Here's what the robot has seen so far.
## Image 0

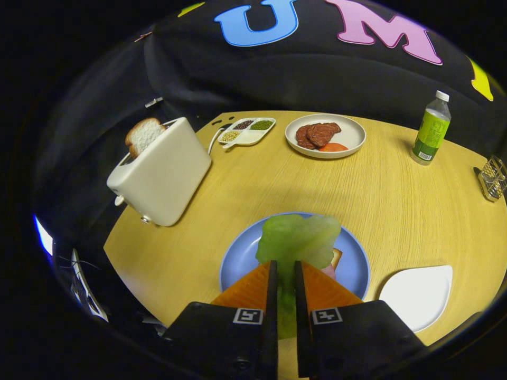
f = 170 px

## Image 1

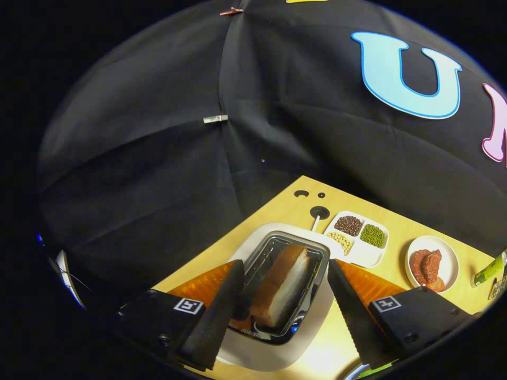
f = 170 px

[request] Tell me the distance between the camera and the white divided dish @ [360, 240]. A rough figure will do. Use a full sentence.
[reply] The white divided dish @ [360, 240] lies at roughly 0.32 m from the camera.
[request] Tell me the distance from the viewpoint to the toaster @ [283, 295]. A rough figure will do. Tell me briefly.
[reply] The toaster @ [283, 295] sits 0.11 m from the camera.
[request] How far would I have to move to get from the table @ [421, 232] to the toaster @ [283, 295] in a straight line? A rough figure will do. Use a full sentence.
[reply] The distance separating the table @ [421, 232] and the toaster @ [283, 295] is roughly 0.49 m.
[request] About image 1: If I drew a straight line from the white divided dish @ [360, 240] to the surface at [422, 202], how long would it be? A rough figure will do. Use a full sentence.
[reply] The estimated distance from the surface at [422, 202] to the white divided dish @ [360, 240] is 0.29 m.
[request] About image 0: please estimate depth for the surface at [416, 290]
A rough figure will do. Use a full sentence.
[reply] The camera's distance to the surface at [416, 290] comes out to 0.12 m.
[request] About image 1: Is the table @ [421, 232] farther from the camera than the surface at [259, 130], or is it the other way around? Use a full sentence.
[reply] Of the table @ [421, 232] and the surface at [259, 130], the more distant from the viewpoint is the surface at [259, 130].
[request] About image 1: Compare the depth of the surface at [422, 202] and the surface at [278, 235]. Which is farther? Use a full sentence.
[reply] Between the surface at [422, 202] and the surface at [278, 235], the one lying at greater depth is the surface at [422, 202].
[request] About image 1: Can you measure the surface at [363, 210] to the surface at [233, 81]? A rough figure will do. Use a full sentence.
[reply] The Euclidean distance from the surface at [363, 210] to the surface at [233, 81] measures 0.69 m.
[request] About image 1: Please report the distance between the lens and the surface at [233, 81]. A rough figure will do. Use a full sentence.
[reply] Seen from the camera, the surface at [233, 81] lies at a depth of 0.54 m.
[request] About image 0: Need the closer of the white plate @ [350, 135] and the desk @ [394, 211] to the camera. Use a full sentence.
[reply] Of the white plate @ [350, 135] and the desk @ [394, 211], the one in front from the camera's view is the desk.
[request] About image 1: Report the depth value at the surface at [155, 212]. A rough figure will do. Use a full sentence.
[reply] Relative to the camera, the surface at [155, 212] sits at a depth of 0.59 m.
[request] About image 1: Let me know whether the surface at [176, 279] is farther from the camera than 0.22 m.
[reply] Yes.
